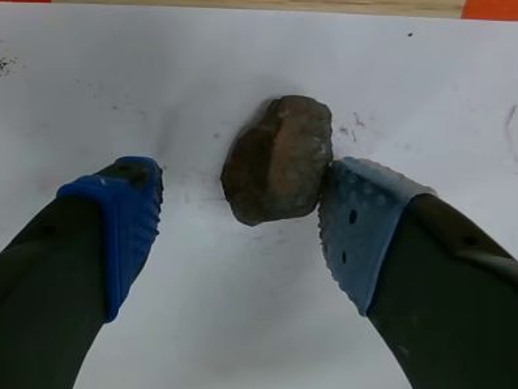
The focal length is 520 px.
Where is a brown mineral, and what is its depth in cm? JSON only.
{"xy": [279, 161], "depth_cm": 11.0}
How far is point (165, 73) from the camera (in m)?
0.109
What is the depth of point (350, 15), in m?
0.102
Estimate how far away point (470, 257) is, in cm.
8.8
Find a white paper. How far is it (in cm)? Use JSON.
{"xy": [89, 71], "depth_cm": 10.9}
